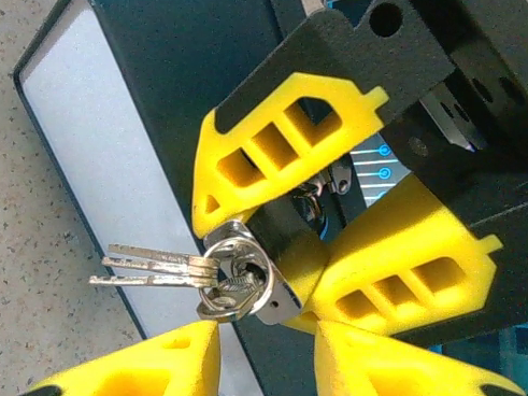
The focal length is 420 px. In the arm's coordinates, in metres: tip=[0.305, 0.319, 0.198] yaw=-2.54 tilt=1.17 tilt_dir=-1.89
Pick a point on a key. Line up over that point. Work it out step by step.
Key: at (197, 268)
Where the gripper would land: (231, 336)
Error right in the picture ≈ -0.001 m
Error up in the picture ≈ 0.016 m
Picture right, in the arm's axes = (cos(yaw), sin(yaw)) = (cos(-2.54), sin(-2.54)) = (-0.824, -0.566)
Picture up, in the arm's axes = (-sin(yaw), cos(yaw)) = (0.566, -0.824)
Move = error right × picture right + error up × picture up = -0.001 × (-0.824, -0.566) + 0.016 × (0.566, -0.824) = (0.010, -0.013) m
New position = tip + move = (0.305, 0.319) + (0.010, -0.013) = (0.315, 0.306) m
Distance to move = √(0.010² + (-0.013)²) = 0.016 m
Lined up before moving (within 0.02 m)? 0.016 < 0.02, so yes
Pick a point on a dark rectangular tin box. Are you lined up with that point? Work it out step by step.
Dark rectangular tin box: at (184, 40)
Where the gripper would land: (231, 336)
Error right in the picture ≈ 0.011 m, ignoring height (the point only appears left of the landing spot because of the viewpoint)
Error up in the picture ≈ 0.083 m
Picture right, in the arm's axes = (cos(yaw), sin(yaw)) = (cos(-2.54), sin(-2.54)) = (-0.824, -0.566)
Picture up, in the arm's axes = (-sin(yaw), cos(yaw)) = (0.566, -0.824)
Move = error right × picture right + error up × picture up = 0.011 × (-0.824, -0.566) + 0.083 × (0.566, -0.824) = (0.038, -0.075) m
New position = tip + move = (0.305, 0.319) + (0.038, -0.075) = (0.343, 0.244) m
Distance to move = √(0.038² + (-0.075)²) = 0.084 m
Lined up (within 0.02 m)? 0.084 ≥ 0.02, so no
